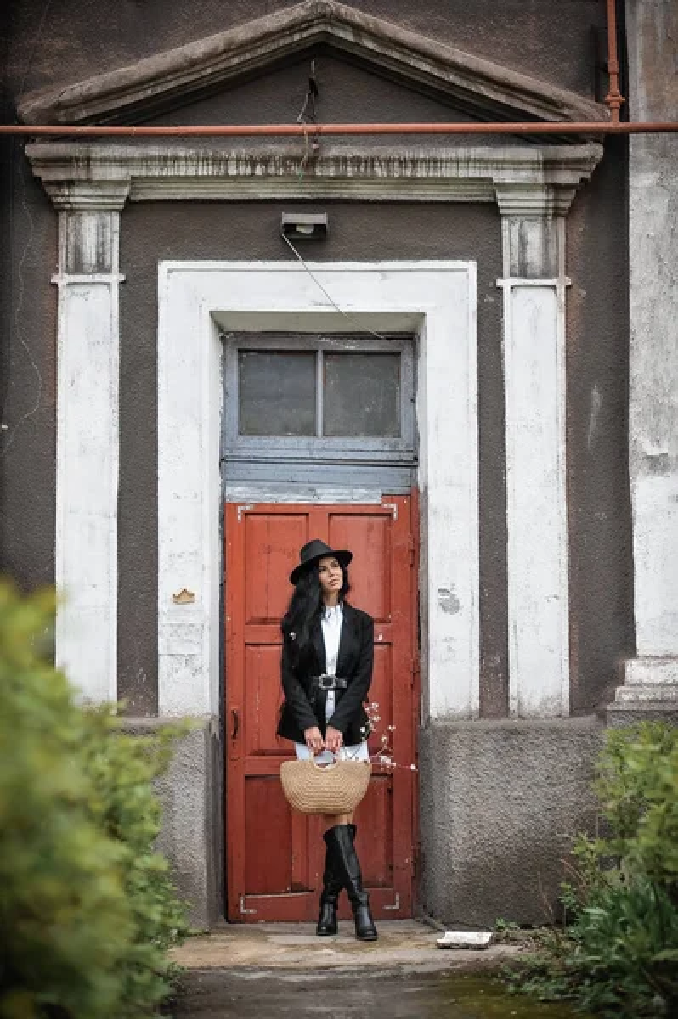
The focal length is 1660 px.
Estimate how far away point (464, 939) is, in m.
8.016
